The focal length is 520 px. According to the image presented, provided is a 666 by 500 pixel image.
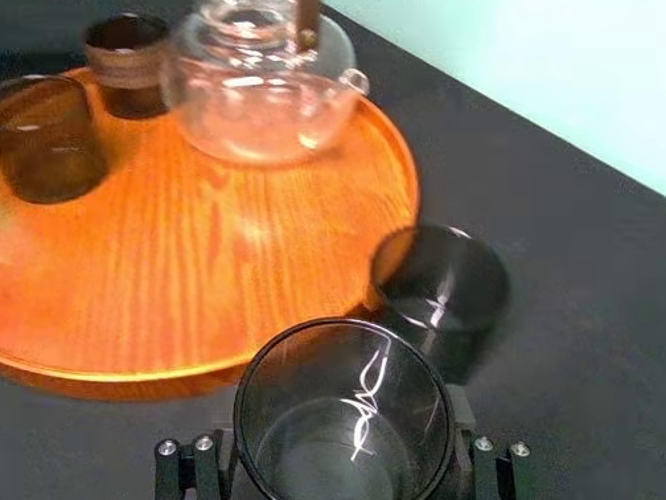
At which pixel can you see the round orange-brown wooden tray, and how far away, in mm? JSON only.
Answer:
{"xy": [198, 265], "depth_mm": 307}

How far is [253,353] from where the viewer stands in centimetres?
24.9

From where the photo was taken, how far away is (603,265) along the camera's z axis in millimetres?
327

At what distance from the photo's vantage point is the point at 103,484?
0.22 m

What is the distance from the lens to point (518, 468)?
5.86 inches

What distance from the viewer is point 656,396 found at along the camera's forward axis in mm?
264

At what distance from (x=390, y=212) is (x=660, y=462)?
7.77 inches

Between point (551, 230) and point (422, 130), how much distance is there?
137 millimetres

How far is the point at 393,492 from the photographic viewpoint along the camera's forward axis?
18.1 centimetres

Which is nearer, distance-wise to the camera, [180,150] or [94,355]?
[94,355]

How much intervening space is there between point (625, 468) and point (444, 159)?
0.782ft

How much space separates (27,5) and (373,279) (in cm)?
56.4

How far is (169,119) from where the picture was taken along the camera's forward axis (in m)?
0.42

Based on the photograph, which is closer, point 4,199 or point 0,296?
point 0,296

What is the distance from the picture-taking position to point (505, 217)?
1.163 ft

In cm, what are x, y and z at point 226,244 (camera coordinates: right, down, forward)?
(-6.6, -0.4, 32.1)

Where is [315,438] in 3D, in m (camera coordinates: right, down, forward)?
(-0.007, 0.069, 0.190)

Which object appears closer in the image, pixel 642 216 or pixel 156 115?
pixel 642 216
